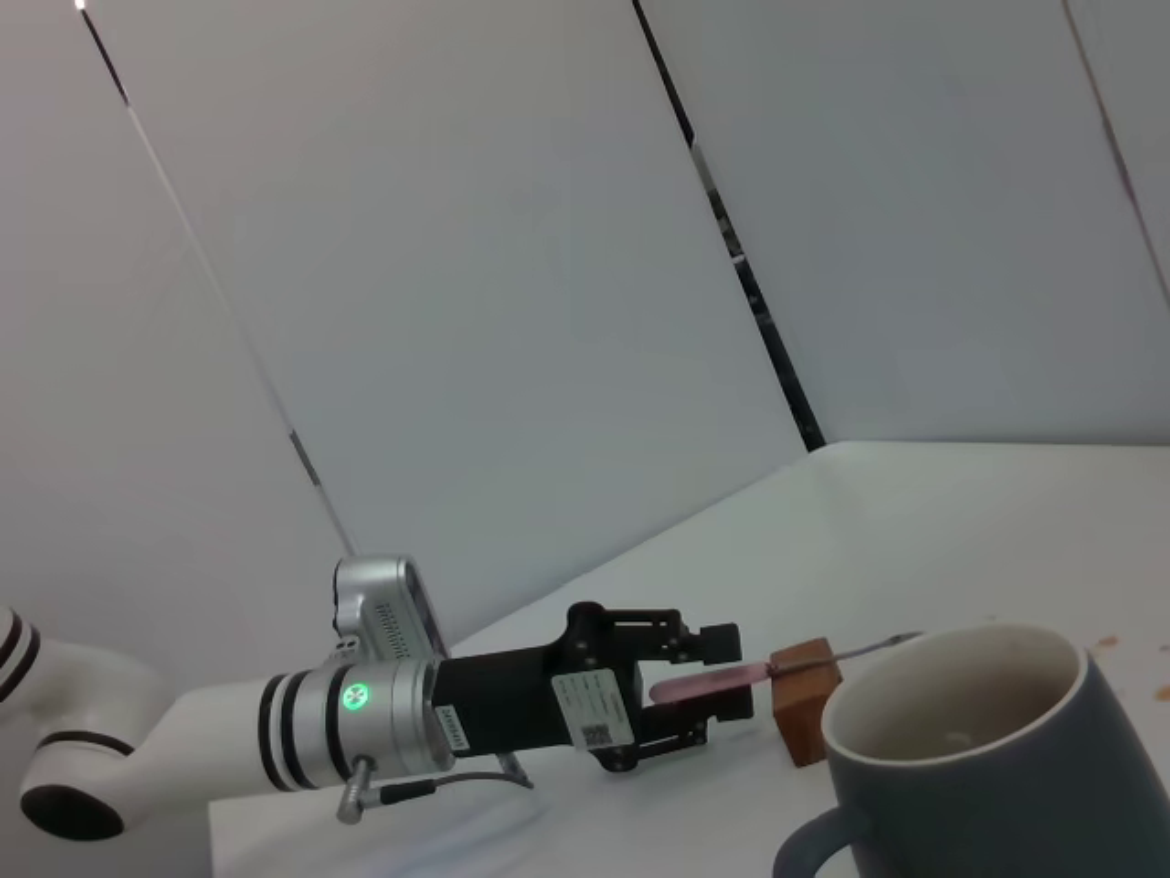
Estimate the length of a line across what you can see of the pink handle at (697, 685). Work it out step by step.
Real span ≈ 5.8 cm
Endpoints: (649, 696), (767, 670)
Apparent span = √((767 − 649)² + (696 − 670)²) = 121 px
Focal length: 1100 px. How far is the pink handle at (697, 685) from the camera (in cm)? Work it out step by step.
Distance from the camera = focal length × real span ÷ apparent span = 1100 × 5.8 ÷ 121 = 52.7 cm
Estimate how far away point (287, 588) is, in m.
0.841
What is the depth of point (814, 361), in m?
0.962
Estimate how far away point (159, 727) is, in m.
0.538
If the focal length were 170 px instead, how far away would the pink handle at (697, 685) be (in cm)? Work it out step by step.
Distance from the camera = focal length × real span ÷ apparent span = 170 × 5.8 ÷ 121 = 8.1 cm
